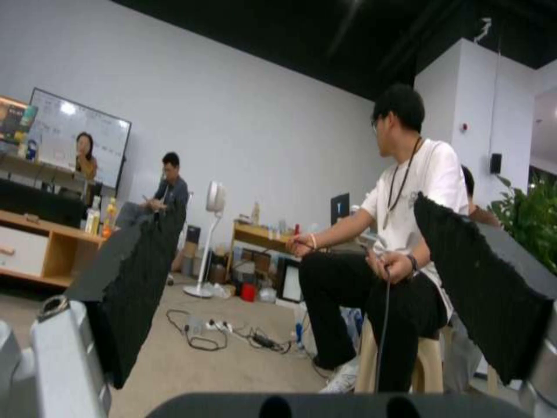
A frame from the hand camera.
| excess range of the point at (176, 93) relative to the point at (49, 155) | 210cm. |
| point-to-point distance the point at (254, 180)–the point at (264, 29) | 216cm. |
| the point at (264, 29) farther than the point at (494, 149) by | 137cm. |
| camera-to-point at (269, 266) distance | 477cm. |
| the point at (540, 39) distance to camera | 421cm. |
